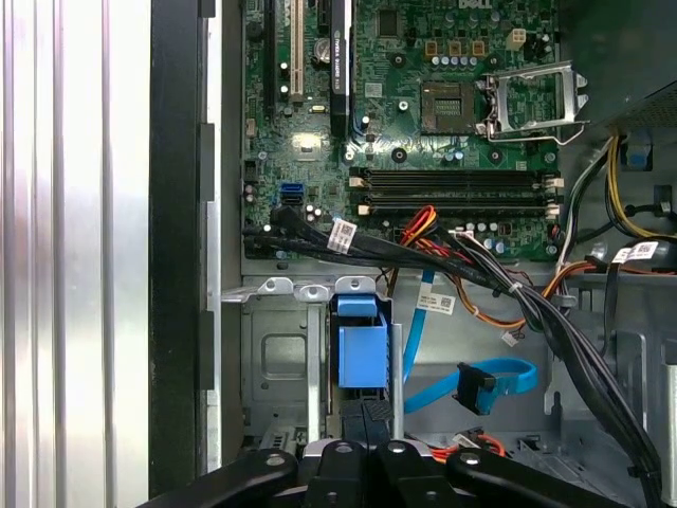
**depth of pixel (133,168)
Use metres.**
Approximately 0.339 metres.

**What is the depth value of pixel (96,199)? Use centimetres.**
Approximately 33.8 centimetres.

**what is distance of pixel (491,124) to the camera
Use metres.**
Approximately 0.322 metres.

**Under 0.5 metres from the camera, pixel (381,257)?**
Yes.

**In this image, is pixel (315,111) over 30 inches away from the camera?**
No.

